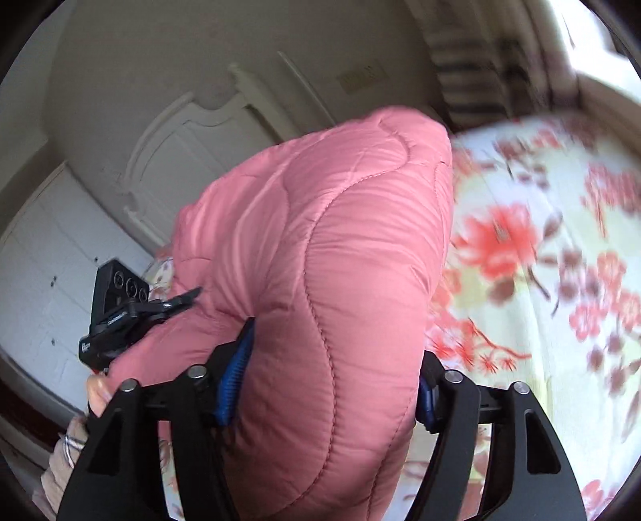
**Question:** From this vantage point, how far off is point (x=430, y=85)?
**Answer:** 711 millimetres, roughly.

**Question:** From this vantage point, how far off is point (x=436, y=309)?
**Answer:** 164 millimetres, roughly.

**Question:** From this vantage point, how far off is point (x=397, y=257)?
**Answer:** 87 millimetres, roughly.

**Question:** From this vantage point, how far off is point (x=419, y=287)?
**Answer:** 87 millimetres, roughly.

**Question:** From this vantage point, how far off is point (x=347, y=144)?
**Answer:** 139 millimetres, roughly.

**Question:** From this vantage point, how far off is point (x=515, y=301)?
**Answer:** 129 millimetres, roughly.

